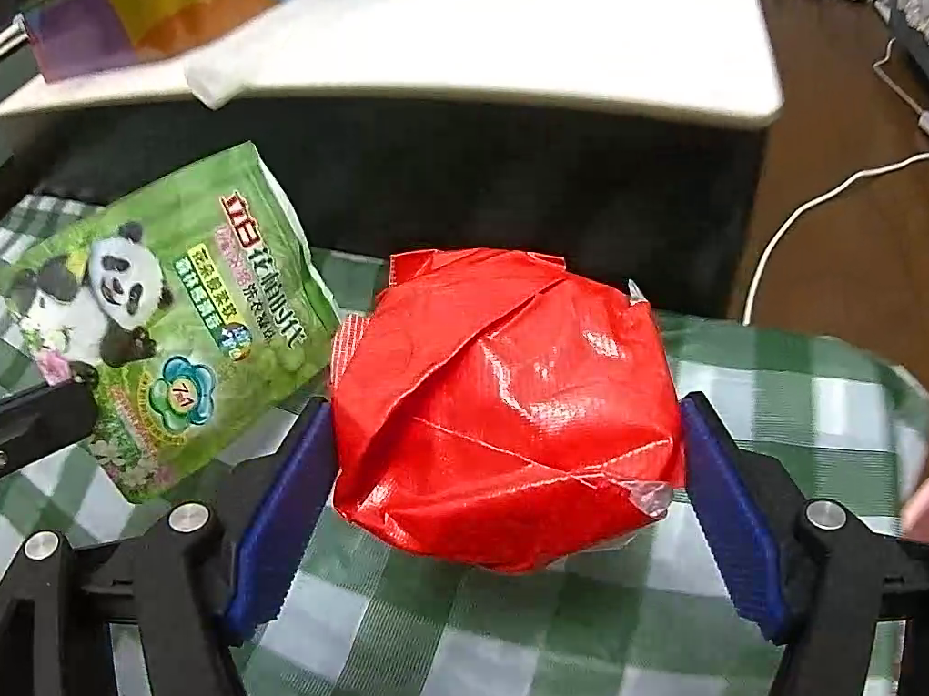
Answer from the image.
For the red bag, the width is 2.8 inches.
